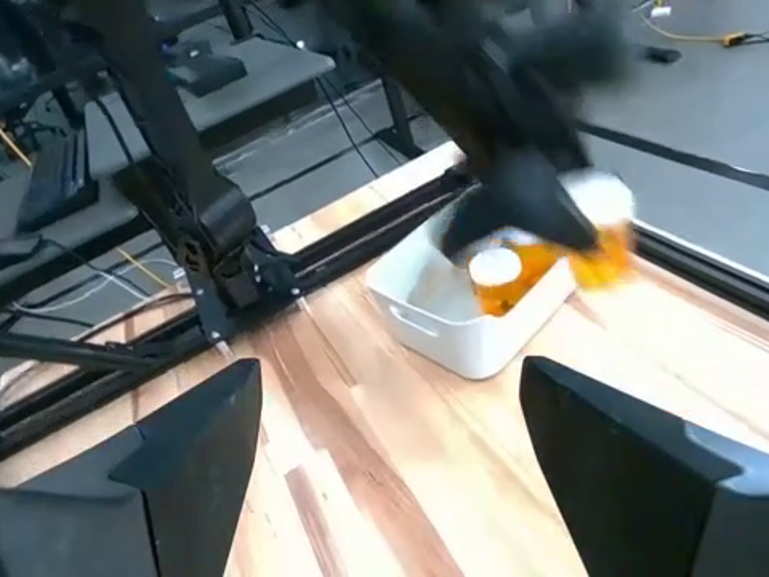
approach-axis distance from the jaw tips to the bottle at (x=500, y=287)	34.0 cm.
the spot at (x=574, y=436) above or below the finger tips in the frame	Below.
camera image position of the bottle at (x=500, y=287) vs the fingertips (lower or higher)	Higher.
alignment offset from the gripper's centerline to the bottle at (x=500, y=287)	Right by 12.5 cm / down by 10.6 cm.
